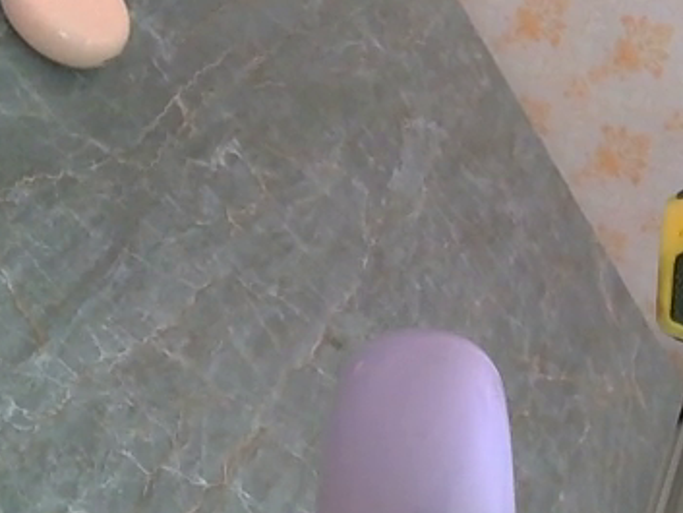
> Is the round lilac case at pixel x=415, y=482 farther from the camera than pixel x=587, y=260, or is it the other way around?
pixel x=587, y=260
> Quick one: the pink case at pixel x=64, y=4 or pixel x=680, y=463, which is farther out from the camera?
pixel x=680, y=463
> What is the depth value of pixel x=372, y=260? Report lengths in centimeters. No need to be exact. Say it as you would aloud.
forty-one centimetres
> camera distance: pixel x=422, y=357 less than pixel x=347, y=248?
yes
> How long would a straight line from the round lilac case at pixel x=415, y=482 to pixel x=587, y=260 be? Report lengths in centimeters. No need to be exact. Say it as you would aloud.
fifty-seven centimetres
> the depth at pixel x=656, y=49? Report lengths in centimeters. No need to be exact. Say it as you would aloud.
sixty-three centimetres
